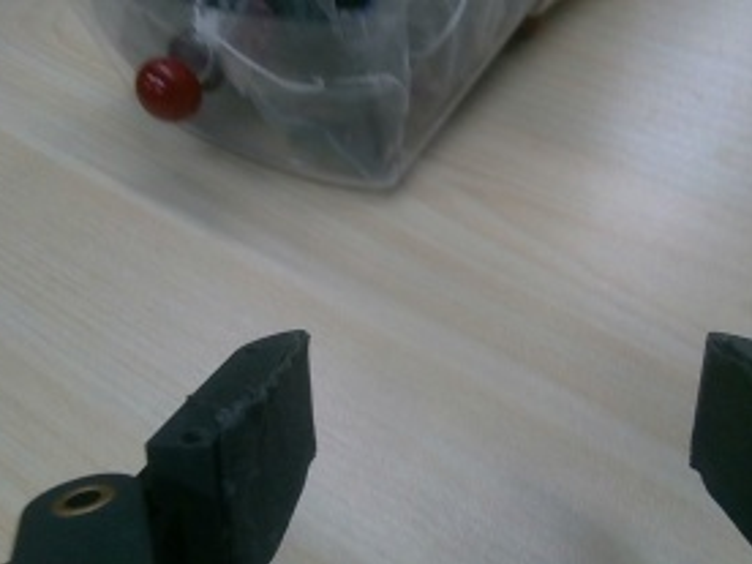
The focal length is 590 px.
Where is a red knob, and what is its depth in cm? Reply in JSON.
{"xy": [167, 80], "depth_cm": 16.2}
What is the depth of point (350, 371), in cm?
15.2
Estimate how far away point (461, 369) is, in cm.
15.3
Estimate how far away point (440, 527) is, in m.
0.130
